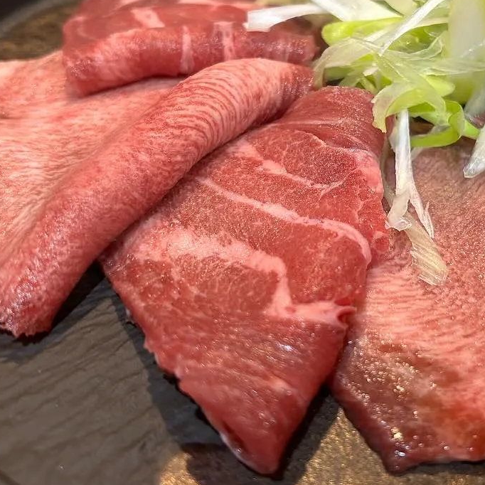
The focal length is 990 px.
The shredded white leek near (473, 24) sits 18.5 cm from the camera.
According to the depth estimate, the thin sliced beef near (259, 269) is 15.5 cm from the camera.
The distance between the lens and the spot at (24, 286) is 15.1 cm.
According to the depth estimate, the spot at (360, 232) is 15.7 cm from the camera.
